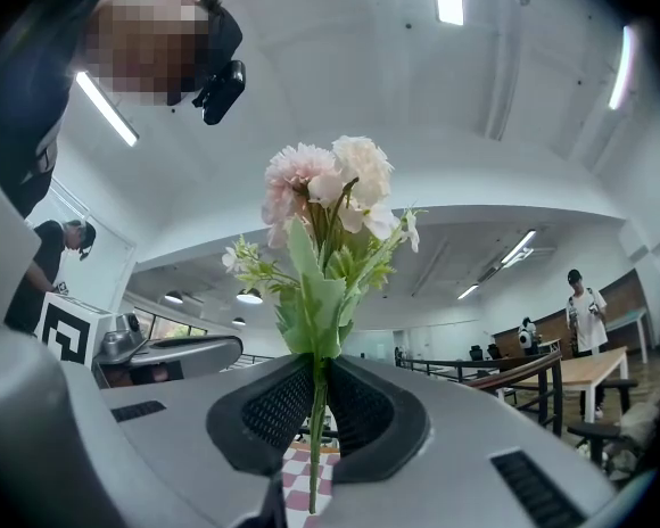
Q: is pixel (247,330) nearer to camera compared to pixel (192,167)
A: no
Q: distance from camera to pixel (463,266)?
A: 4.88 meters
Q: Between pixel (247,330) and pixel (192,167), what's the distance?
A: 7.14 meters
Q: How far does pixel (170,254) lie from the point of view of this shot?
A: 1.92 meters
